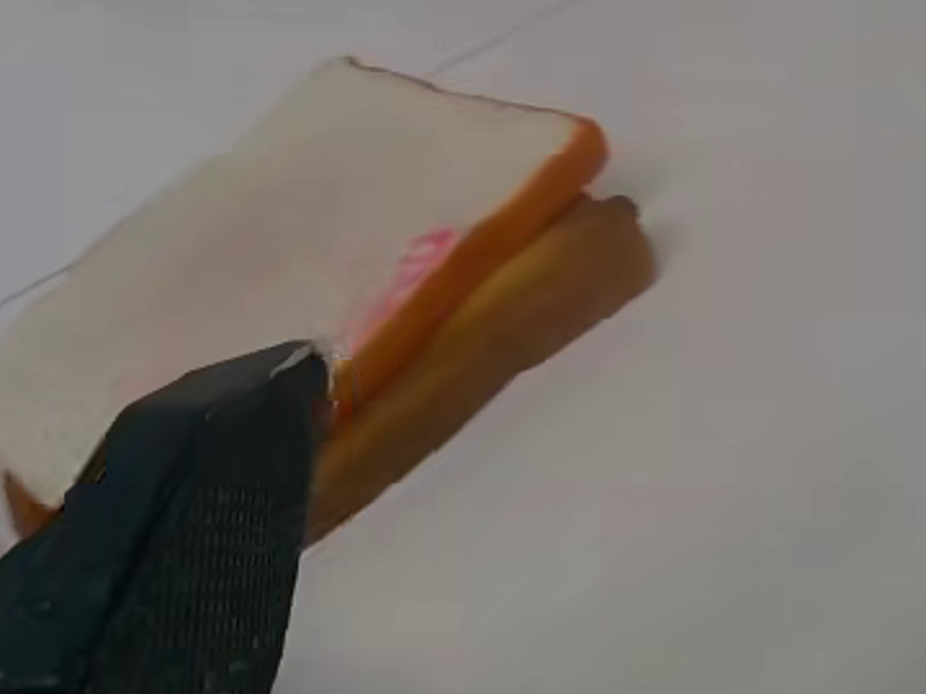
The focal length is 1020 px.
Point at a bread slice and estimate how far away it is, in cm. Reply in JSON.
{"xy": [345, 227], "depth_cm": 22.9}
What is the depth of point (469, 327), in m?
0.21
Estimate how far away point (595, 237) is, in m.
0.23
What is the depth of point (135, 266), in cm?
24.4
